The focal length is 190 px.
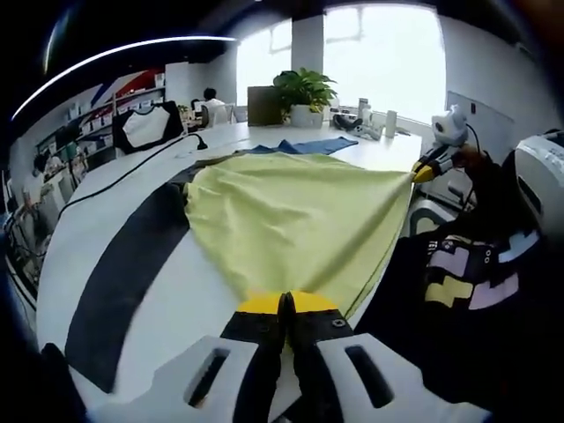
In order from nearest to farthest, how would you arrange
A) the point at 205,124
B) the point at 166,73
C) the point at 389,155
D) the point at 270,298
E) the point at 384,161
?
the point at 270,298 < the point at 384,161 < the point at 389,155 < the point at 205,124 < the point at 166,73

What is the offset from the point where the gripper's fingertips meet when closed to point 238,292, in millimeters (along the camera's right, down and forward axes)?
(-37, 15, 9)

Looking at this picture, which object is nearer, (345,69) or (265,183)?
(265,183)

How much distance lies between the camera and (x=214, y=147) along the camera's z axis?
0.563 meters

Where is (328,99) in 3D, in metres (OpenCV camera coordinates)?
(0.232, -0.648, 0.936)

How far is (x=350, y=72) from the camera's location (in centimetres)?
197.8

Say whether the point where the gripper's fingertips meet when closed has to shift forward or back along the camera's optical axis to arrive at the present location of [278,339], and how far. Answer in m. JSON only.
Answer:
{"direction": "back", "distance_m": 0.062}

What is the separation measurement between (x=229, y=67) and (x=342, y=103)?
10.471ft

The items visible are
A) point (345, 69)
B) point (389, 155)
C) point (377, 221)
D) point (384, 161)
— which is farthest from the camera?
point (345, 69)

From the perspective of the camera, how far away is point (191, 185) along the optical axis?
27.3cm

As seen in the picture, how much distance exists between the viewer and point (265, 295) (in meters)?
0.100

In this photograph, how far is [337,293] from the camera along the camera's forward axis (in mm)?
127

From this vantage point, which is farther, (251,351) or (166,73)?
(166,73)

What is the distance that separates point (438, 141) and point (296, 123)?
2.731ft

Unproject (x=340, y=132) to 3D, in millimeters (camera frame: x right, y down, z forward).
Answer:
(266, -394, 869)

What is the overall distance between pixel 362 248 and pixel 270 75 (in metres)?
3.809

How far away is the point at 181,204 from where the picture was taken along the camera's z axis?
238 mm

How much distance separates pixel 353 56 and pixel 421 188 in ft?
6.579

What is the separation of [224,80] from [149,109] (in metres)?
4.031

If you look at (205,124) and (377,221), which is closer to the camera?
(377,221)

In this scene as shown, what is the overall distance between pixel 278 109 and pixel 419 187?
6.410 ft

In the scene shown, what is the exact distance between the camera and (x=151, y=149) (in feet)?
2.302

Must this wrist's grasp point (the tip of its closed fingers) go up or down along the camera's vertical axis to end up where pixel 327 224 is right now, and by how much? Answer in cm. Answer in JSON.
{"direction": "up", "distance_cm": 3.4}

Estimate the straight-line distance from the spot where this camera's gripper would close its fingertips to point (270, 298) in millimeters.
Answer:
28

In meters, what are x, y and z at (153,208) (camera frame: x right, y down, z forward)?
(-0.209, -0.001, 0.232)

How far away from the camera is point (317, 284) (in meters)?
0.133

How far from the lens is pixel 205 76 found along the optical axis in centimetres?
394.2
